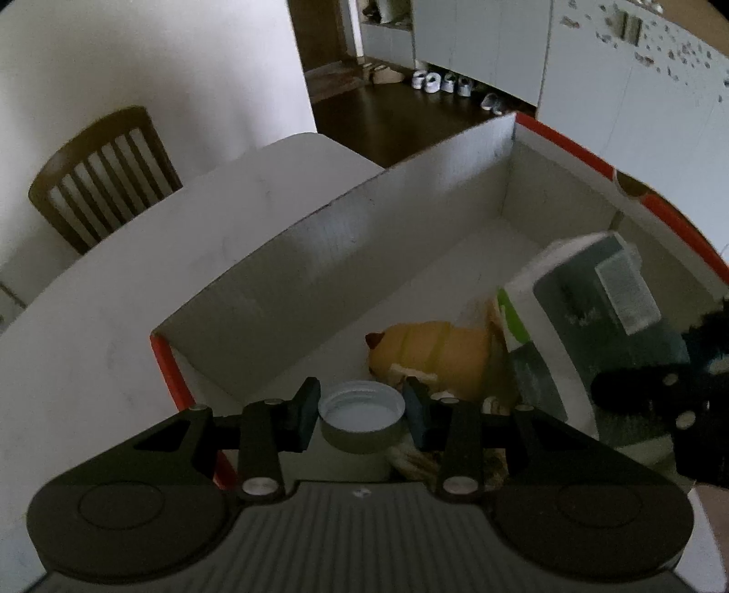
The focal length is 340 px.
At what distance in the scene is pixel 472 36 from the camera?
4.695ft

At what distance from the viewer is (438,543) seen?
4.4 cm

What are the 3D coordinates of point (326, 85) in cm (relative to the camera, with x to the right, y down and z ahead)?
(-25.6, -160.9, 215.0)

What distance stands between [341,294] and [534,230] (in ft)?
0.578

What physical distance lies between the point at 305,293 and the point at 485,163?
16.2cm

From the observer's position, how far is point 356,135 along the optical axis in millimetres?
1752

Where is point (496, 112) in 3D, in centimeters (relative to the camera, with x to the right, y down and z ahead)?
(82.7, -115.8, 172.4)

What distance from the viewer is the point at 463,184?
8.91 inches

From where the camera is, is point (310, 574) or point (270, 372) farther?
point (270, 372)

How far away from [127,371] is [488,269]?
32.8 centimetres

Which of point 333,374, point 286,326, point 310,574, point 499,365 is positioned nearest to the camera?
point 310,574

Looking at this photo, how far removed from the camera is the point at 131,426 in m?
0.223

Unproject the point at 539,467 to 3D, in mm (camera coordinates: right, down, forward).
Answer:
(39, 36, 60)

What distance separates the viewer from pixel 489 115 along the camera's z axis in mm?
1764

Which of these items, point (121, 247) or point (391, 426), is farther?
point (121, 247)

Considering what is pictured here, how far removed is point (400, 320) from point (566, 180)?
0.164 metres

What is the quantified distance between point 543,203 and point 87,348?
17.84 inches

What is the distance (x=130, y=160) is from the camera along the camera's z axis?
0.772 m

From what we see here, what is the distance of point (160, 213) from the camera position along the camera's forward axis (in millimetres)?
363

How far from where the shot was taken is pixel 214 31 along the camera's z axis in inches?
26.60

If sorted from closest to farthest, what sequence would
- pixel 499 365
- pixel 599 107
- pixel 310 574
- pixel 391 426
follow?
pixel 310 574
pixel 391 426
pixel 499 365
pixel 599 107

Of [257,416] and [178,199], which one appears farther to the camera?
[178,199]

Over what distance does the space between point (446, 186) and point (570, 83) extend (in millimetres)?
1671
